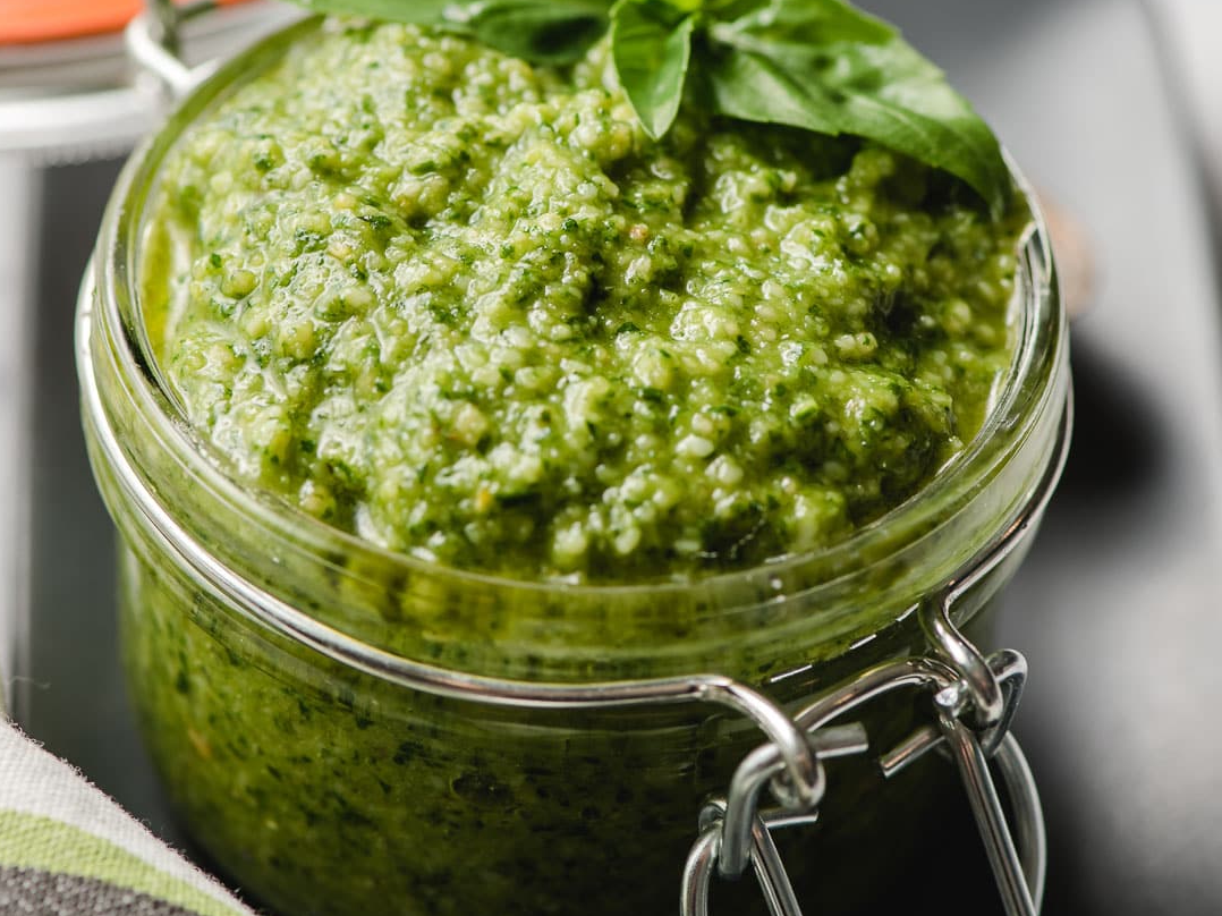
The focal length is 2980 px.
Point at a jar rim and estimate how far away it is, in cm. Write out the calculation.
Pixel: (560, 599)
Edges: (82, 352), (1040, 475)
Size in the image = √((1040 - 82)² + (475 - 352)²) = 966 px
Physical size ≈ 9.2 cm
Distance from the camera = focal length × physical size / size in the image = 2980 × 9.2 / 966 = 28.4 cm
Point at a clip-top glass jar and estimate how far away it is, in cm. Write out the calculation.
Pixel: (501, 689)
Edges: (124, 645), (922, 711)
Size in the image = √((922 - 124)² + (711 - 645)²) = 801 px
Physical size ≈ 7.7 cm
Distance from the camera = focal length × physical size / size in the image = 2980 × 7.7 / 801 = 28.6 cm
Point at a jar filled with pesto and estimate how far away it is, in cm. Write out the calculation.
Pixel: (537, 482)
Edges: (152, 751), (1016, 192)
Size in the image = √((1016 - 152)² + (751 - 192)²) = 1029 px
Physical size ≈ 9.9 cm
Distance from the camera = focal length × physical size / size in the image = 2980 × 9.9 / 1029 = 28.7 cm
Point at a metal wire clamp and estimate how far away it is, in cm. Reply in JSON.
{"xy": [758, 774], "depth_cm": 26.4}
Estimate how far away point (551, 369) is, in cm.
27.7
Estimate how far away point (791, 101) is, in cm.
29.9
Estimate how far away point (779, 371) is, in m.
0.28
